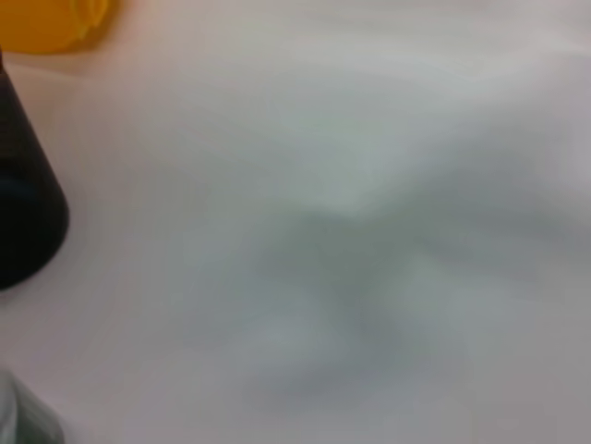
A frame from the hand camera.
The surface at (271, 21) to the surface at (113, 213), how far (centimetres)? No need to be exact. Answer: 19
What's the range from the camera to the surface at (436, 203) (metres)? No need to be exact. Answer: 0.33
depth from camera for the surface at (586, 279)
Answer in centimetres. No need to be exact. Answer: 30
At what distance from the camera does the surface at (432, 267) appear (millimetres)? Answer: 302
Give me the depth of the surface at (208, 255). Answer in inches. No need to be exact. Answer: 12
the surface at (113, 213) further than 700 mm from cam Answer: nope
